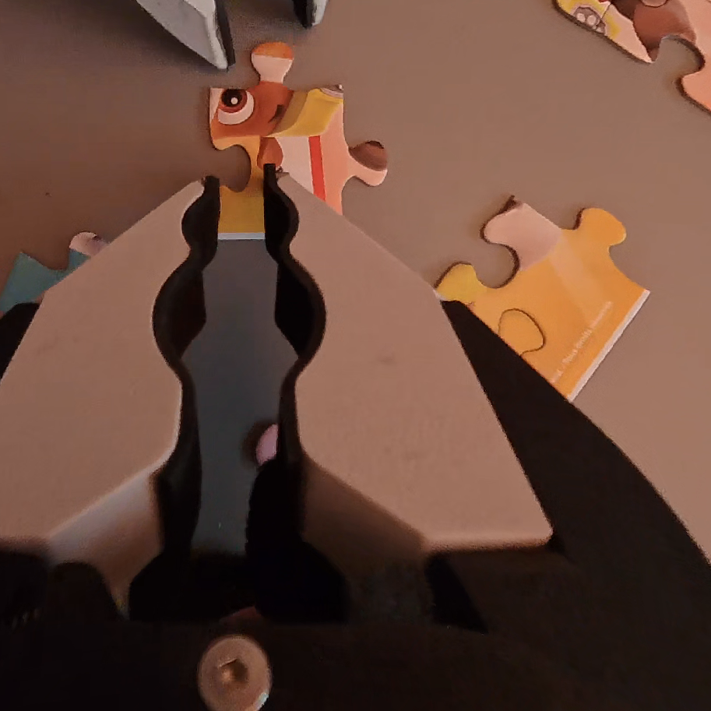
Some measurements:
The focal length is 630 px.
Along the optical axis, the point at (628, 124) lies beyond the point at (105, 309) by 7.5 cm.
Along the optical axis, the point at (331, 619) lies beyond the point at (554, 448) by 7.6 cm.
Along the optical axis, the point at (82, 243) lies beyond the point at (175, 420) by 6.8 cm.
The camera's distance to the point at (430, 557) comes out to 6.9 cm.
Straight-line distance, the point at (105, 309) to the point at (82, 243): 6.7 cm.
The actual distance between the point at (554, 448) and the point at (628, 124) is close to 11.5 cm.
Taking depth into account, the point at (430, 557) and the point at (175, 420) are 3.1 cm apart.
